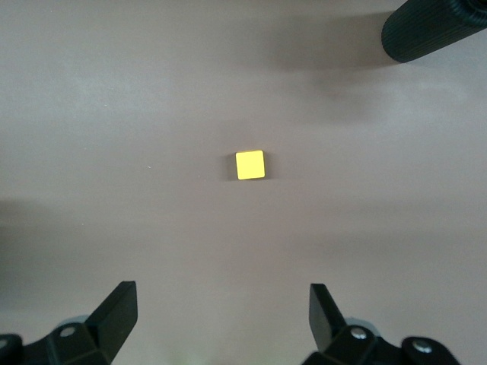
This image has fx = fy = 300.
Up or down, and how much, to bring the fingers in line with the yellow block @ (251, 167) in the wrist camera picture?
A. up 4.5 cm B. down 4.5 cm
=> A.
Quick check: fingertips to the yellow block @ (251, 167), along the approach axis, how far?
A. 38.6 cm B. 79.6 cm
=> A.
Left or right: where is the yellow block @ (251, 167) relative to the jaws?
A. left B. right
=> B.
